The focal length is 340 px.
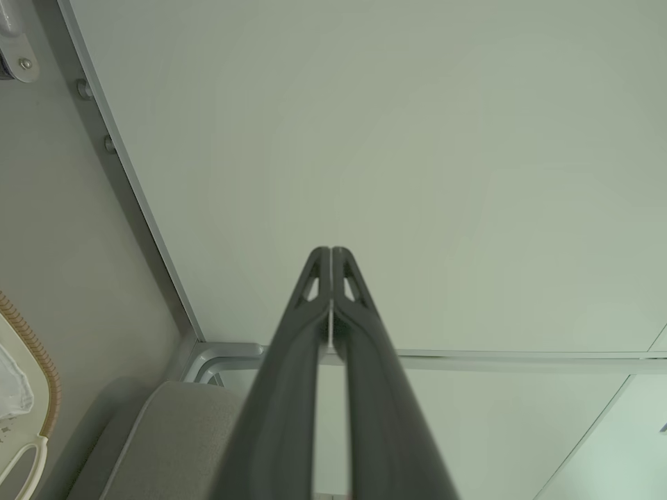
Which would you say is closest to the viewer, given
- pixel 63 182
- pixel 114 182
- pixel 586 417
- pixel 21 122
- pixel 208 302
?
pixel 21 122

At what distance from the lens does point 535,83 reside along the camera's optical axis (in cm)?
48.1

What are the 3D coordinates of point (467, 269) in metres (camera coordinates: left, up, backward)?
(-0.267, -0.038, -0.692)

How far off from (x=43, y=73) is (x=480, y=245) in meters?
0.809

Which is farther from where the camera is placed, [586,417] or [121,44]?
[586,417]

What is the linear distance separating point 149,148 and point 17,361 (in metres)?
0.387

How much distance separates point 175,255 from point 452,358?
0.705m

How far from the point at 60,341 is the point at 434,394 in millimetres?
879

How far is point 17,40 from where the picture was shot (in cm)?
38.3

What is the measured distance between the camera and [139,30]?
0.479 m

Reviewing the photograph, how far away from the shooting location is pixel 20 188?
473 millimetres

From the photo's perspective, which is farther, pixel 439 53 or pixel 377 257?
pixel 377 257

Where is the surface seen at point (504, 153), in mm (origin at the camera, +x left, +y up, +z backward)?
(-272, 154, -546)

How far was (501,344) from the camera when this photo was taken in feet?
2.684

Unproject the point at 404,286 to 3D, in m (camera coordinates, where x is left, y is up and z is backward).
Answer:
(-0.150, -0.077, -0.737)

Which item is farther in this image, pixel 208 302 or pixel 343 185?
pixel 208 302

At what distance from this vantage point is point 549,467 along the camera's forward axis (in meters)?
1.128

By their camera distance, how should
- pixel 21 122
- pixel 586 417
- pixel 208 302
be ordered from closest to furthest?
pixel 21 122
pixel 208 302
pixel 586 417

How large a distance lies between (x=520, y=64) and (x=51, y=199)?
2.456 ft

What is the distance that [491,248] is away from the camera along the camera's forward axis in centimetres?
65.6

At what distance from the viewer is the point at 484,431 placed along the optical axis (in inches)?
41.04

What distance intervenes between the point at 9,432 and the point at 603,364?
1.076 metres

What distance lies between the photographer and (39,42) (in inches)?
19.36
